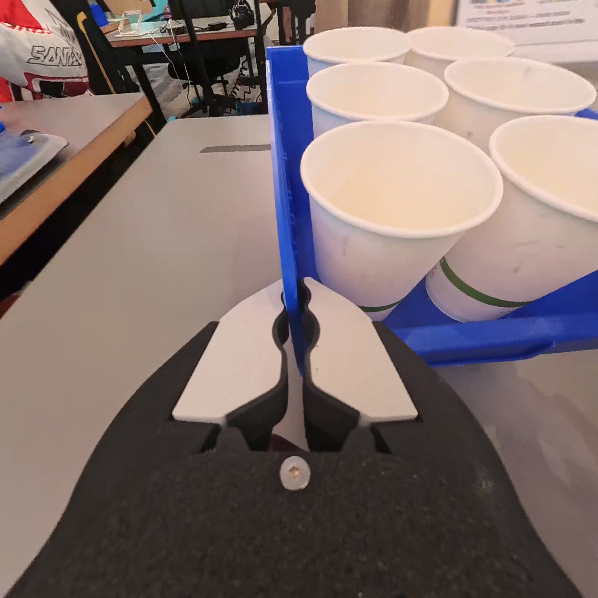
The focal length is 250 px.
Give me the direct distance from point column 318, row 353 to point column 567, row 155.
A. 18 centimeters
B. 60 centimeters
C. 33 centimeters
A. 18 centimeters
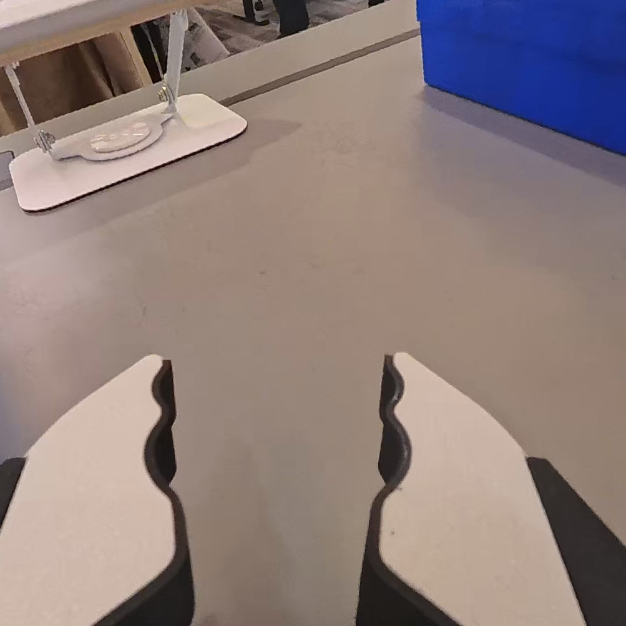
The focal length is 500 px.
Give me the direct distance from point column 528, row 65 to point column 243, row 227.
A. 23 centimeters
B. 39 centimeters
A. 23 centimeters
